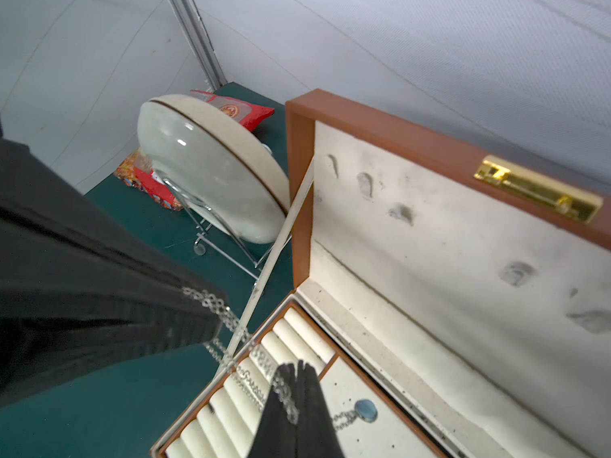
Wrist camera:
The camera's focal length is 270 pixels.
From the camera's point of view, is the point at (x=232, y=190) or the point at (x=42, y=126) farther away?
The point at (x=42, y=126)
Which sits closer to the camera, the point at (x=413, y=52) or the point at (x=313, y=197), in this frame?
The point at (x=313, y=197)
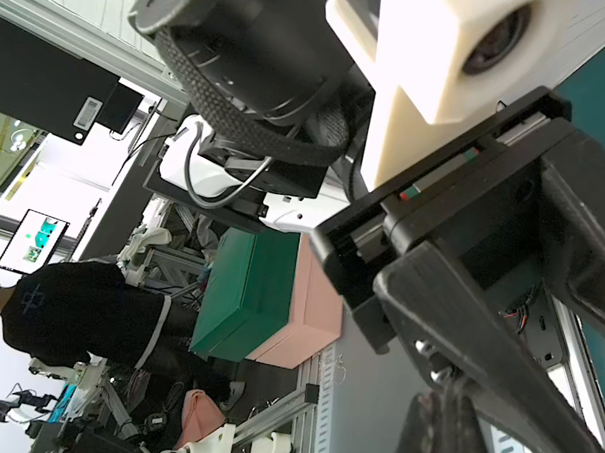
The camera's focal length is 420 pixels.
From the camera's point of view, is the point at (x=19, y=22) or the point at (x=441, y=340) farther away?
The point at (x=19, y=22)
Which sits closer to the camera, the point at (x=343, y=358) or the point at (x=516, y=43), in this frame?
The point at (x=516, y=43)
